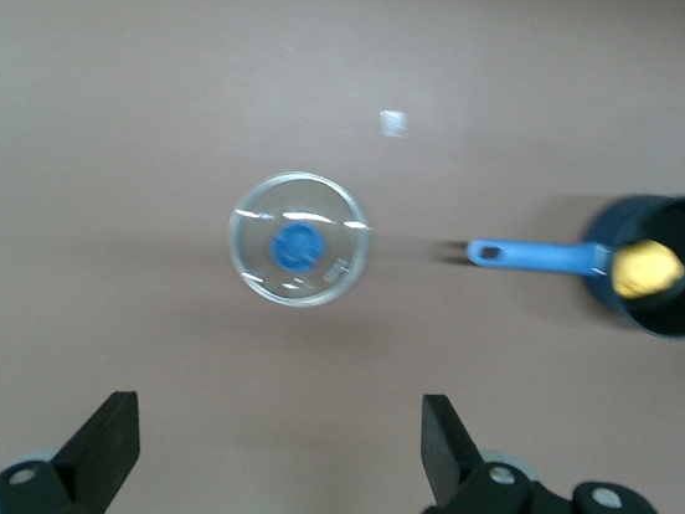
> need width of the lid
Roughly is fine.
7 in
> Compute the depth of the pot in camera coordinates. Roughly is fine.
24 in
> What's the camera depth reading for the lid? Roughly is fine.
22 in
